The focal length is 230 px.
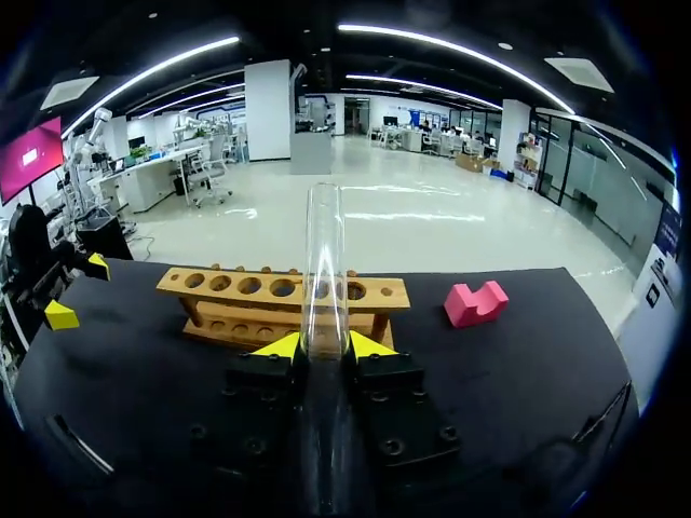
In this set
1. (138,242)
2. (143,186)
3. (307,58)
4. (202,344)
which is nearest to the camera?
(202,344)

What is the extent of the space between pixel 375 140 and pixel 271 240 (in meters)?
4.87

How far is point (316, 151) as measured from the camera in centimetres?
345.7

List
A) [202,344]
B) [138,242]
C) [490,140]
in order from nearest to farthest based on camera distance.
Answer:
[202,344]
[138,242]
[490,140]

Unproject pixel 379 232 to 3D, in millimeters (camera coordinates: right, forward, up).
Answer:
(453, 2115, 176)

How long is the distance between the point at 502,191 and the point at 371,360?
5.11 meters

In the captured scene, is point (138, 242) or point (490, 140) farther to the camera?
point (490, 140)

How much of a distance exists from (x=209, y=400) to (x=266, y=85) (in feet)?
16.91

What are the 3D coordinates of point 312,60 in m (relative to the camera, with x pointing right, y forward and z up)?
(-0.409, 3.686, 4.162)

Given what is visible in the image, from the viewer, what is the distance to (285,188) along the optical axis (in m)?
3.11

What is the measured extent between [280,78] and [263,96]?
52.2 centimetres

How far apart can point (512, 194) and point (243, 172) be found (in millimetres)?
5415

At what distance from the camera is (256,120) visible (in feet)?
13.35

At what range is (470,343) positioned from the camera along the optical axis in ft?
0.73

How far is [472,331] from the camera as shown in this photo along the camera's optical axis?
0.24m

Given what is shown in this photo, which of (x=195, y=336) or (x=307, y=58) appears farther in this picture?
(x=307, y=58)

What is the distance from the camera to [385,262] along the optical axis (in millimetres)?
1731

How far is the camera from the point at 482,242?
2.02 meters

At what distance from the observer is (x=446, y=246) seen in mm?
1946

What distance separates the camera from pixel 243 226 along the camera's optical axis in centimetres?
217.2

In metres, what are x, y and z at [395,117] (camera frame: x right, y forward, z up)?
(1.773, 5.334, 3.701)

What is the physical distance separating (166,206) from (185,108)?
439.3 cm

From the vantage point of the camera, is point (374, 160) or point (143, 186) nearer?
point (143, 186)
